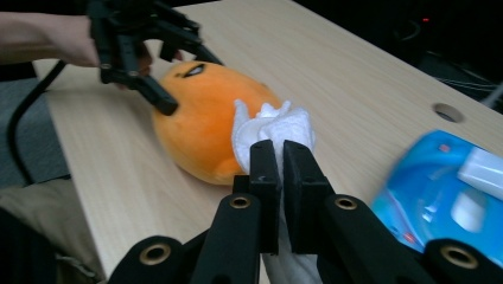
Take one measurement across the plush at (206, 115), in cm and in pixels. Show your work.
Actual span ≈ 10.6 cm
Edge pixels: (178, 165), (233, 70)
Apparent span = √((233 − 178)² + (165 − 70)²) = 110 px
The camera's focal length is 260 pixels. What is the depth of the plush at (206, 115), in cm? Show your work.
Depth = focal length × actual span ÷ apparent span = 260 × 10.6 ÷ 110 = 25.1 cm
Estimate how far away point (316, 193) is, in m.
0.072
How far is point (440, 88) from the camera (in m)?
0.472
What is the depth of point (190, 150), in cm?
23.0
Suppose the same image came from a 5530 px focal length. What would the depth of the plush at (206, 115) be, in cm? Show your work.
Depth = focal length × actual span ÷ apparent span = 5530 × 10.6 ÷ 110 = 532.9 cm
